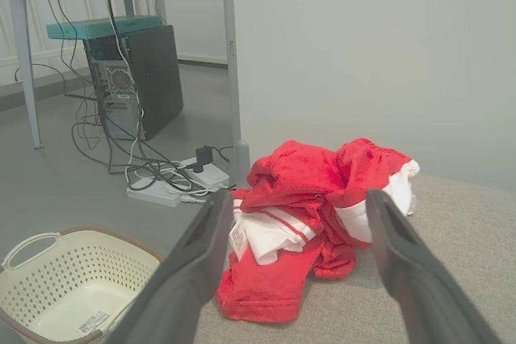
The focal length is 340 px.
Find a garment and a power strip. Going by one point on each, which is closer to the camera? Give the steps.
Garment: pixel (300, 210), depth ≈ 31.2 cm
Power strip: pixel (212, 176), depth ≈ 125.0 cm
Compare the depths: 31.2 < 125.0
Closer to the camera: garment
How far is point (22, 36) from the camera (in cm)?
126.7
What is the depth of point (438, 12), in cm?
66.8
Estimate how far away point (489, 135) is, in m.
0.726
